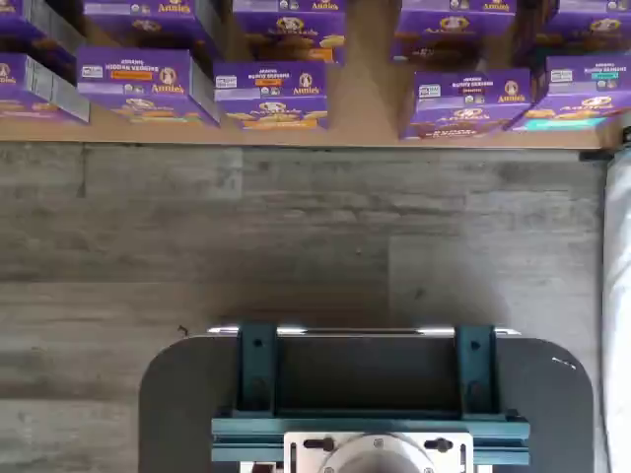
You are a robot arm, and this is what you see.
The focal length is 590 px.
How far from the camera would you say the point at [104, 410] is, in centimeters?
About 102.7cm
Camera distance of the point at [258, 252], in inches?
About 40.0in
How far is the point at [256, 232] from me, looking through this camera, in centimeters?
About 101.5cm
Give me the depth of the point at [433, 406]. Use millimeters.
About 671mm
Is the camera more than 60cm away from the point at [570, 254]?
Yes
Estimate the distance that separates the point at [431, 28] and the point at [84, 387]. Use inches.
About 31.6in
